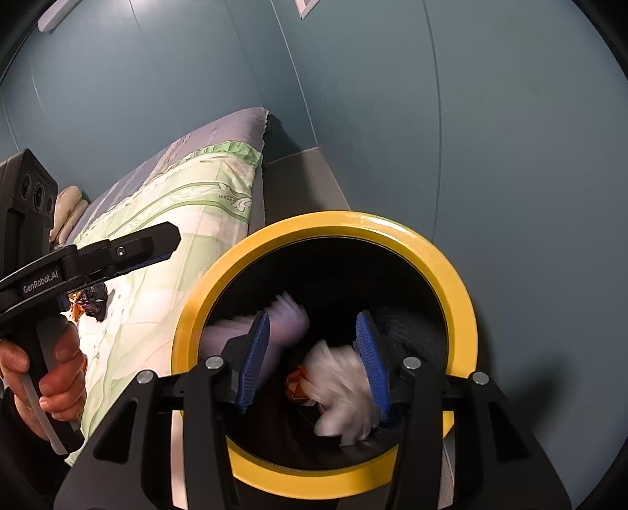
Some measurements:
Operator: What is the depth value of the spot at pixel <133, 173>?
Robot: Somewhere near 1.294 m.
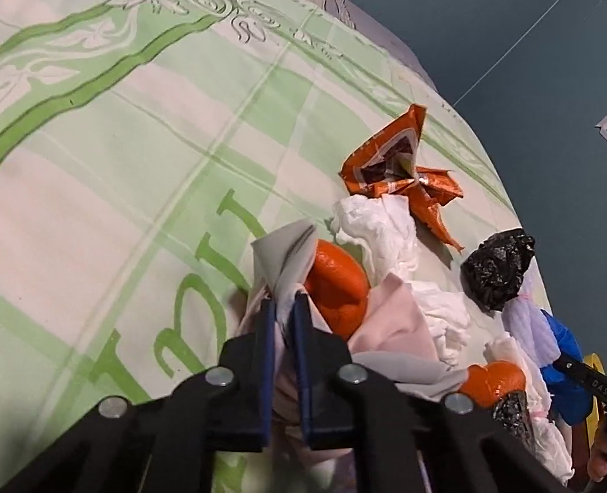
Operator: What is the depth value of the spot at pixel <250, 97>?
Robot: Somewhere near 0.255 m.
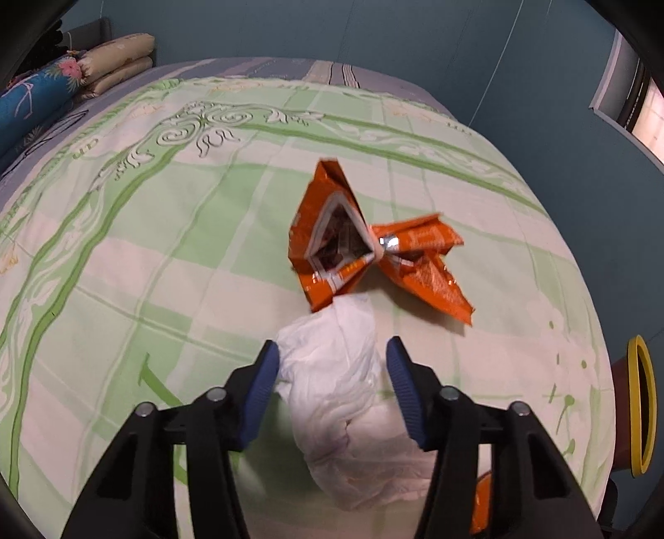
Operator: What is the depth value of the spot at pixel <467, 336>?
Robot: Somewhere near 0.164 m.
